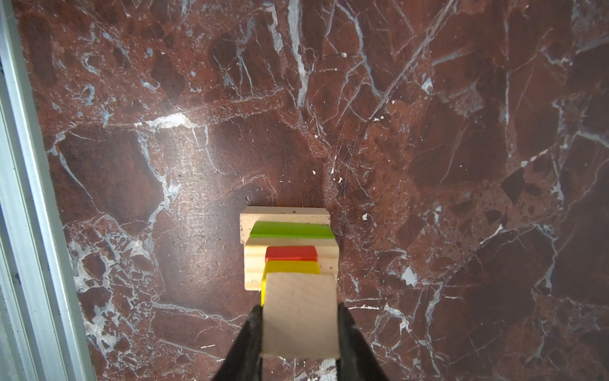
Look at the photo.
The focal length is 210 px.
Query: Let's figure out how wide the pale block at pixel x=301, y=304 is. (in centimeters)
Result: 2.9
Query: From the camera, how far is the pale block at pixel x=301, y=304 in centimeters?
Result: 8.6
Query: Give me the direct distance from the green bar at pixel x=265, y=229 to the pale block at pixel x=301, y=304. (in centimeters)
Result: 7.9
